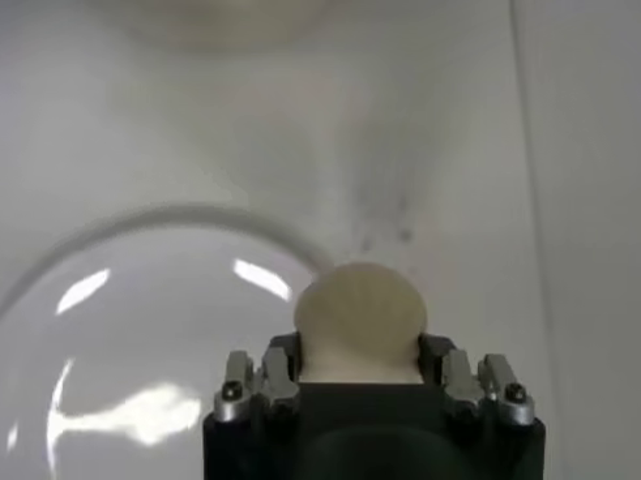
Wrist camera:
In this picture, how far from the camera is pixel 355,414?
145 mm
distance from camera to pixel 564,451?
410 mm
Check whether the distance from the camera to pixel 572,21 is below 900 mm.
yes
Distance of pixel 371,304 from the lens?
223 mm
